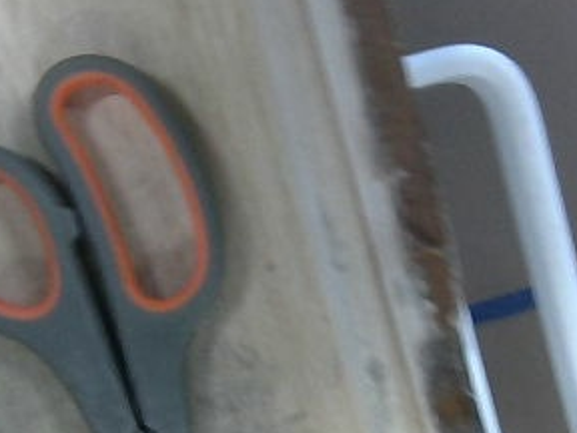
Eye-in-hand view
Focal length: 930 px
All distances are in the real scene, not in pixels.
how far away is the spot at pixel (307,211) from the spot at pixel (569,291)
0.070 m
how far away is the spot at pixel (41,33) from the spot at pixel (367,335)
0.113 m
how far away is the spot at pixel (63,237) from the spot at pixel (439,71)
0.102 m
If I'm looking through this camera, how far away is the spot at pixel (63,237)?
0.237 m
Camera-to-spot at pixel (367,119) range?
0.196 m
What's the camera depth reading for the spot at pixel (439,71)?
0.215 m
